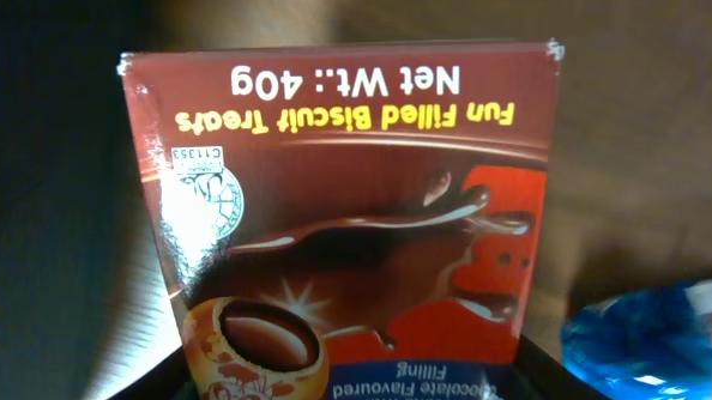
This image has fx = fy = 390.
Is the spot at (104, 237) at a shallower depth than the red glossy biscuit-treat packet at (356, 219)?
nope
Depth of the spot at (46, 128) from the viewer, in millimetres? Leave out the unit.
133
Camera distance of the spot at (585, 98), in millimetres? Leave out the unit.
132
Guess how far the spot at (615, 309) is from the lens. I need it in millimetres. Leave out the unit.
143
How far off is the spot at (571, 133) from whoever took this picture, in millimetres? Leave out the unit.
136
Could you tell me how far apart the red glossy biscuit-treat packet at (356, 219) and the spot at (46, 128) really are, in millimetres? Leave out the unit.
136
